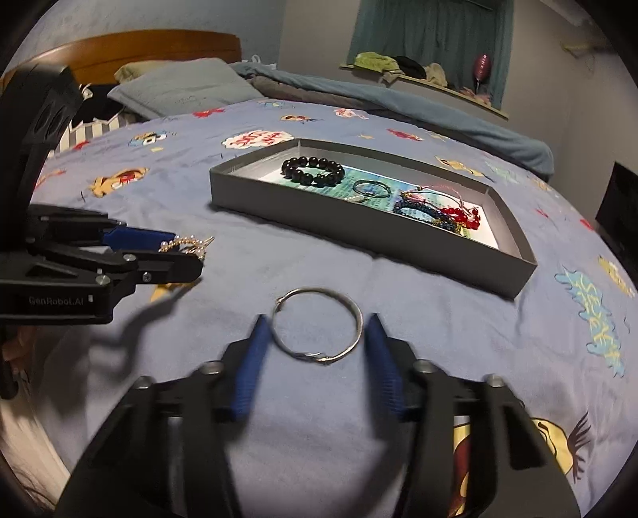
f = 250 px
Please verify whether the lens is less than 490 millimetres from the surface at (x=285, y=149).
yes

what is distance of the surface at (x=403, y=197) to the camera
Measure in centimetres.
27.0

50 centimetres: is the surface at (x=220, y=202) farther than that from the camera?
no

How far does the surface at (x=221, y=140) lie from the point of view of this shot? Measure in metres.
0.421

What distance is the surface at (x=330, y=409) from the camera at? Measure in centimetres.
9.1

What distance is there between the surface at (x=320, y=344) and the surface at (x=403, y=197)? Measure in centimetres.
21.8

